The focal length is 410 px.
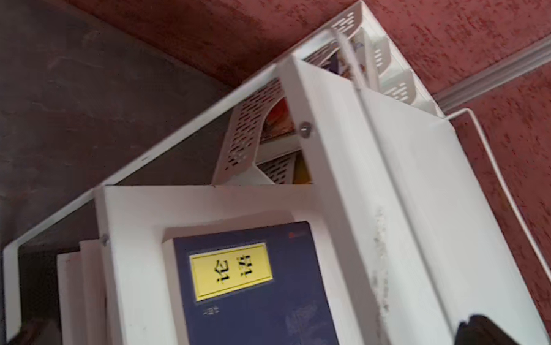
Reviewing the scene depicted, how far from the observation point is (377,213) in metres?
0.201

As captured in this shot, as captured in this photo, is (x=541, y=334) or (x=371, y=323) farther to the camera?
(x=541, y=334)

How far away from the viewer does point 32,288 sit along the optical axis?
1.275 feet

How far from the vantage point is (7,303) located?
0.370 meters

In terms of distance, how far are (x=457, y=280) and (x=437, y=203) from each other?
5.1cm

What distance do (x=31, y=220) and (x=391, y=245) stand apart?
367 millimetres

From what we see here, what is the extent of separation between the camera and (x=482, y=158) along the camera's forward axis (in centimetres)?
91.6

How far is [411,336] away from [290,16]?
0.570m

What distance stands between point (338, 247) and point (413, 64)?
2.468 ft

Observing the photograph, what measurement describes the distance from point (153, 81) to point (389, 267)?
0.509 m

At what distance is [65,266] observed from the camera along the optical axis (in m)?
0.417

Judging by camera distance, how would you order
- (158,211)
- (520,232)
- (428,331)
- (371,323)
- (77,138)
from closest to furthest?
(371,323) → (428,331) → (158,211) → (77,138) → (520,232)

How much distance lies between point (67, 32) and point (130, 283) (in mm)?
378

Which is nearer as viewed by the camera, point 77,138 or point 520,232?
point 77,138

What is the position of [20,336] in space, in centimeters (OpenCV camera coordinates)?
(-5.3, 3.1, 9.0)

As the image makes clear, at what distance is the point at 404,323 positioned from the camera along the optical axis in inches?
7.19

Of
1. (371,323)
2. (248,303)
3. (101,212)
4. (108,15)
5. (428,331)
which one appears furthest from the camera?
(108,15)

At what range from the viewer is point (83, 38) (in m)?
0.531

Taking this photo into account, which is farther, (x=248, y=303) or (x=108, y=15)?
(x=108, y=15)

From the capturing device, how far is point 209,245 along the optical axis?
0.337 metres

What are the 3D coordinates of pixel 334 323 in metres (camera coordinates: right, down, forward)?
(0.058, 0.138, 0.447)

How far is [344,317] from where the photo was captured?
0.469 metres

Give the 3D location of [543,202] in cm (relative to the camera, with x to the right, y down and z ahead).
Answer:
(51.5, 4.7, 83.6)
